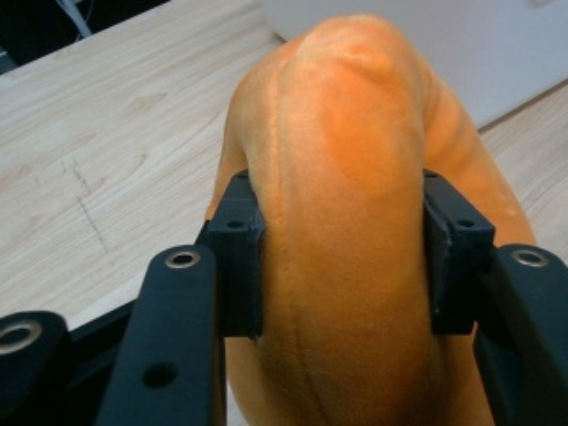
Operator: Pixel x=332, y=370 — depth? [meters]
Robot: 0.079 meters
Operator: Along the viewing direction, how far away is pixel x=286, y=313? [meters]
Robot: 0.081 meters
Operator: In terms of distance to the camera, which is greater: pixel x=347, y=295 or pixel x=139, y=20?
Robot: pixel x=139, y=20
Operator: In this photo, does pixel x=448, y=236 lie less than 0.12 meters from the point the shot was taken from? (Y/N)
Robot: Y
